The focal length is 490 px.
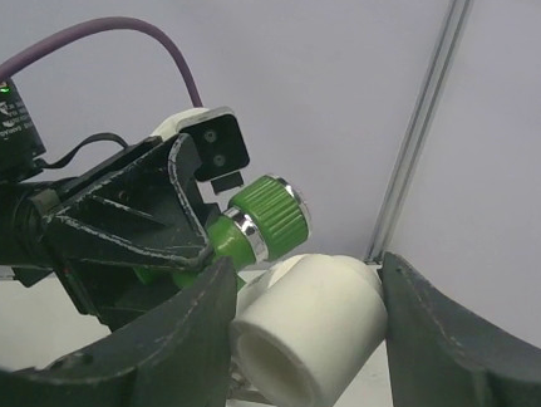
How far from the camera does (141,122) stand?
72.3 cm

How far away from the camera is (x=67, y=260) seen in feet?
0.787

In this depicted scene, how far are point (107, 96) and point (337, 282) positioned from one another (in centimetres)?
63.5

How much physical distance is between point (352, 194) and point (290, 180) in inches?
5.38

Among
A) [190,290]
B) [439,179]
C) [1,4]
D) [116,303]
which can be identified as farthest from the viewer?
[439,179]

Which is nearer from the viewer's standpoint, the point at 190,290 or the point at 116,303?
the point at 190,290

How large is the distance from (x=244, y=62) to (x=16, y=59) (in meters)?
0.480

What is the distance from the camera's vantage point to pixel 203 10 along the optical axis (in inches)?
26.89

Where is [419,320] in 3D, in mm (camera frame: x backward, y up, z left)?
(-95, -23, -30)

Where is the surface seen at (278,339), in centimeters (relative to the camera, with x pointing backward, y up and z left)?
(-11.9, -3.3, -0.2)

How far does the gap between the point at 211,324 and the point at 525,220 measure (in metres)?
0.696

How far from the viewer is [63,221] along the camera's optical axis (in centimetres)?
22.7

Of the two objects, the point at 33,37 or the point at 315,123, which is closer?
the point at 33,37

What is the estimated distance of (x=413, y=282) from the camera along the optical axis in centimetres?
11.8

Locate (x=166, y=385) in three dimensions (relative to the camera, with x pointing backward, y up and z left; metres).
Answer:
(-0.077, -0.028, 0.016)

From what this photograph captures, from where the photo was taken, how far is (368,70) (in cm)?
81.1

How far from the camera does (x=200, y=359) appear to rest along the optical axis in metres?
0.098

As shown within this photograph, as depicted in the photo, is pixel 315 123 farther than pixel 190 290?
Yes

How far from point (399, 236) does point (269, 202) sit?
0.772 meters

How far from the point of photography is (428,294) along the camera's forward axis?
108mm

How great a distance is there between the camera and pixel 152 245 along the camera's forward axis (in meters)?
0.214

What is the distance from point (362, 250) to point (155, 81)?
53.3 centimetres

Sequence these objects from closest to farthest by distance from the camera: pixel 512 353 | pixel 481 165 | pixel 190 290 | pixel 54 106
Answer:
1. pixel 512 353
2. pixel 190 290
3. pixel 54 106
4. pixel 481 165
